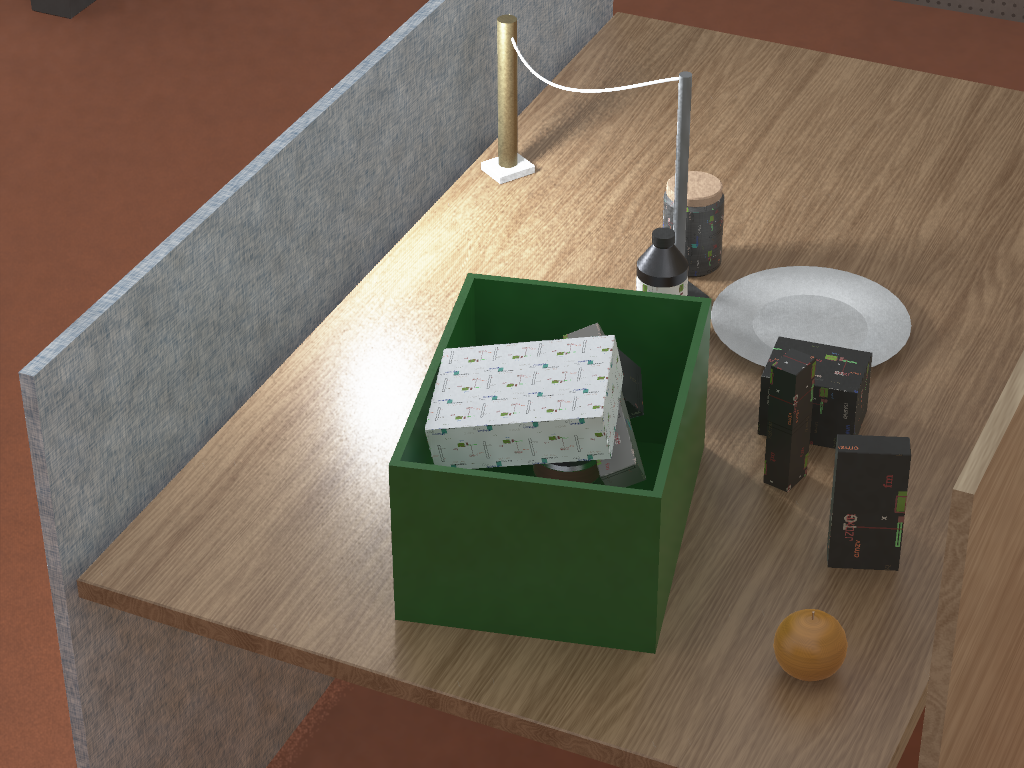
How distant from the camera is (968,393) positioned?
3.106 meters

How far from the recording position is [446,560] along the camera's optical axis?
2678mm

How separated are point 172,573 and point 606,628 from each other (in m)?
0.521

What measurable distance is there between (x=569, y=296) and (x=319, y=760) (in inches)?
36.44

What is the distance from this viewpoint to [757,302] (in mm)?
3273

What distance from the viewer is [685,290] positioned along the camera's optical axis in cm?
317.1

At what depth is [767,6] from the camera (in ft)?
17.996

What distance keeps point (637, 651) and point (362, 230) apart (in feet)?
2.908

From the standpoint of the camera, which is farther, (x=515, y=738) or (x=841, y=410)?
(x=515, y=738)

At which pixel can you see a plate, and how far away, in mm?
(809,312), 3257 mm

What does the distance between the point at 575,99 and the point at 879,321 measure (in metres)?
0.759

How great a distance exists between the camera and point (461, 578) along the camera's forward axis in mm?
2689

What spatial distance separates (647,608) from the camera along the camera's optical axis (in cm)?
265.8

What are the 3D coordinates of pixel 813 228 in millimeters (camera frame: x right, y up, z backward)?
(432, 223, -3445)

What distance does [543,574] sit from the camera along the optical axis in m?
2.661

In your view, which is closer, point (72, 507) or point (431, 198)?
point (72, 507)

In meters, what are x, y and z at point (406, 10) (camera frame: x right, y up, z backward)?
(-0.240, 0.850, -5.478)

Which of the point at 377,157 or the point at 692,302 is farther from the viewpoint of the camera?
the point at 377,157
